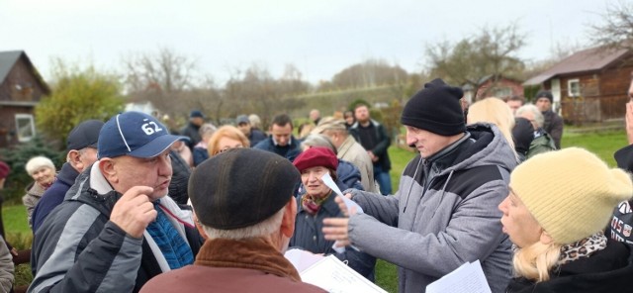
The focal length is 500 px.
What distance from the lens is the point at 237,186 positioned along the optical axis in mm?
1434

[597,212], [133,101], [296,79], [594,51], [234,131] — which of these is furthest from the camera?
[296,79]

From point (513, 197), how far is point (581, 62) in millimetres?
34834

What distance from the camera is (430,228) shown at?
240 centimetres

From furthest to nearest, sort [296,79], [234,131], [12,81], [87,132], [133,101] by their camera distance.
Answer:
1. [296,79]
2. [133,101]
3. [12,81]
4. [234,131]
5. [87,132]

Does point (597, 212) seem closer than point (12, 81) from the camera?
Yes

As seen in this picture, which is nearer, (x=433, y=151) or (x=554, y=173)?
(x=554, y=173)

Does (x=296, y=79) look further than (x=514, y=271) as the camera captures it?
Yes

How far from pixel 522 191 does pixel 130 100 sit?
35556 millimetres

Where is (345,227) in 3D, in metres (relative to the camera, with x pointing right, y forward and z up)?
(0.14, 2.39, -0.39)

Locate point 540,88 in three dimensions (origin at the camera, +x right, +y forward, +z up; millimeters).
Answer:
(15554, 34438, 4017)

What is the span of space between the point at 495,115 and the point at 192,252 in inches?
93.9

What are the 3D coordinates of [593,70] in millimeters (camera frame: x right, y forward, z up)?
(16658, 29781, 4543)

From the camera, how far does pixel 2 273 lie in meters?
3.42

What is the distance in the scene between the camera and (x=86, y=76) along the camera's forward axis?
21516 millimetres

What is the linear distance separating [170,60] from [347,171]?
3712 centimetres

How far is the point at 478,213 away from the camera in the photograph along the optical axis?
225cm

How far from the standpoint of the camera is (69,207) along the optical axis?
2123mm

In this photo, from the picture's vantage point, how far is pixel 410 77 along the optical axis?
33156mm

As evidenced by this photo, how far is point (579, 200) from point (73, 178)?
130 inches

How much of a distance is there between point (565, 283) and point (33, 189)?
5317 millimetres

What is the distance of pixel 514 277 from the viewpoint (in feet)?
6.59

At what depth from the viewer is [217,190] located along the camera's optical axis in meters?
1.45
